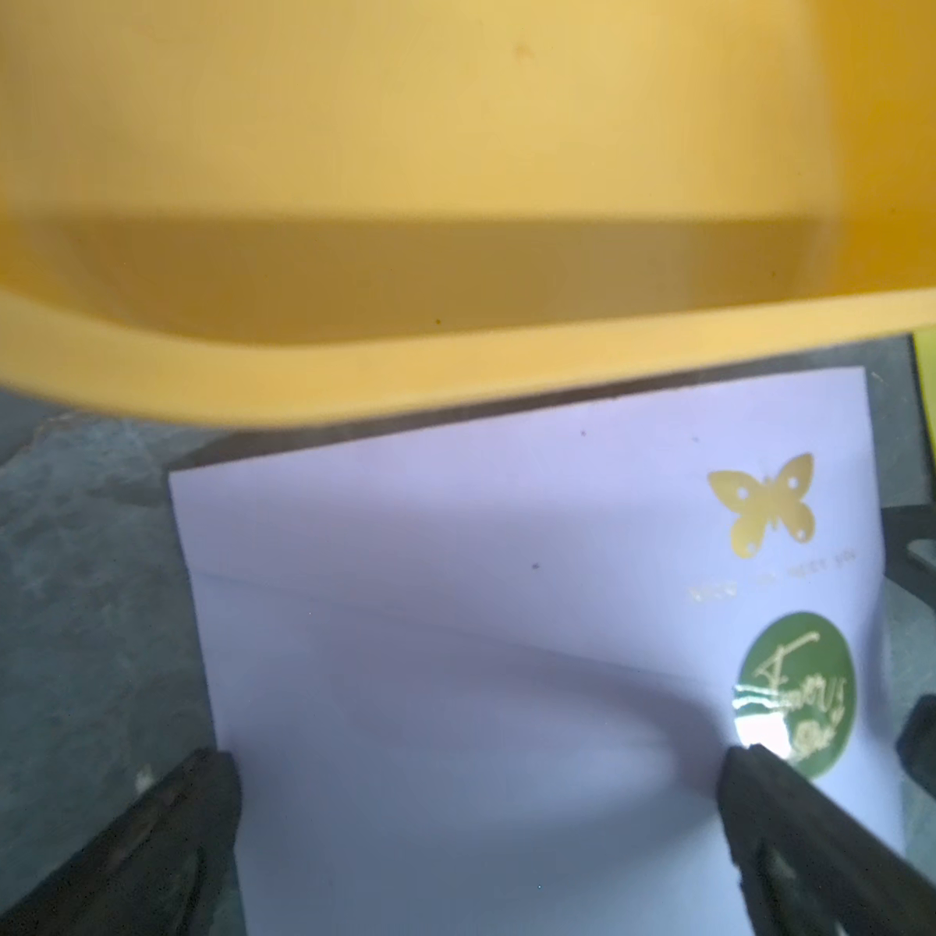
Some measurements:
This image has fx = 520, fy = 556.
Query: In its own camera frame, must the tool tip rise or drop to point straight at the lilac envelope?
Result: Up
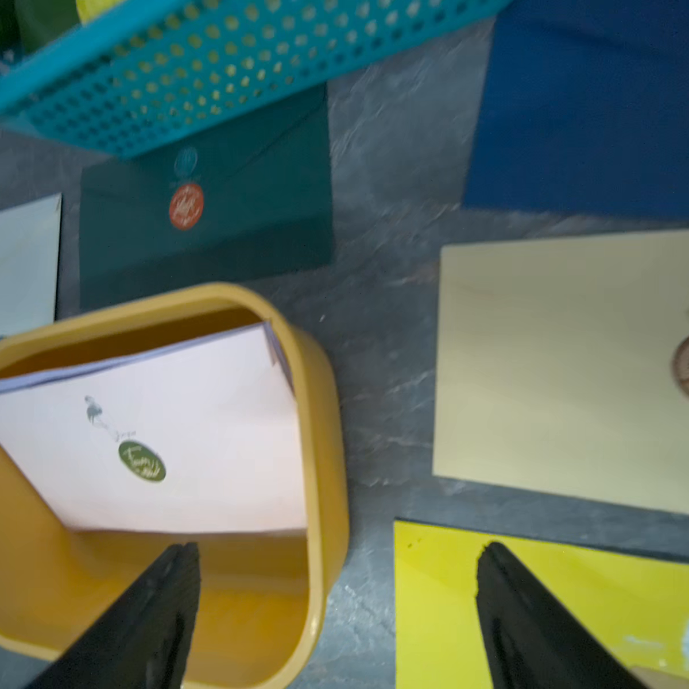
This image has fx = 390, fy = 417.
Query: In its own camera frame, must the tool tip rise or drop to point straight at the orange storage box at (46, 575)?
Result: Down
